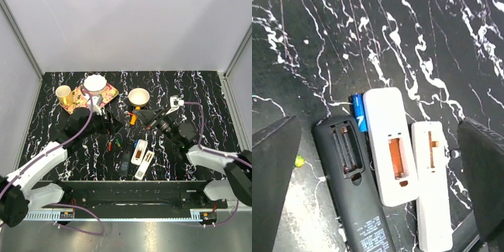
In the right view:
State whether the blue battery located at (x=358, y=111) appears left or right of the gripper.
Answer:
left
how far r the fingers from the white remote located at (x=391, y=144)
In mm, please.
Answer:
203 millimetres
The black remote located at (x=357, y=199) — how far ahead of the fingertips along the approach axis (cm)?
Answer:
2.9 centimetres
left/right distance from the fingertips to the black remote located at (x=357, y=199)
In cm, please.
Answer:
left: 2.3 centimetres
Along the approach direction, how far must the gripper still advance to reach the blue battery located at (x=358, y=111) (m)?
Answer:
0.118 metres
